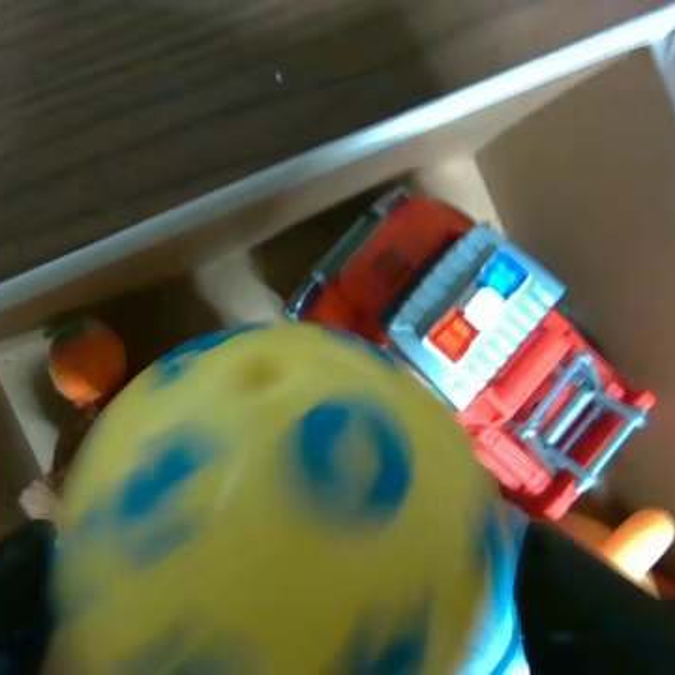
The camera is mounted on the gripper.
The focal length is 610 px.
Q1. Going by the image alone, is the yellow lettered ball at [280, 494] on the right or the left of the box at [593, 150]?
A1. Left.

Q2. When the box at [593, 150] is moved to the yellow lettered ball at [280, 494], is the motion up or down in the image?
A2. Down.

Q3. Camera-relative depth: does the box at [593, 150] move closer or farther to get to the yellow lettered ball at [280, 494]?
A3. Closer.

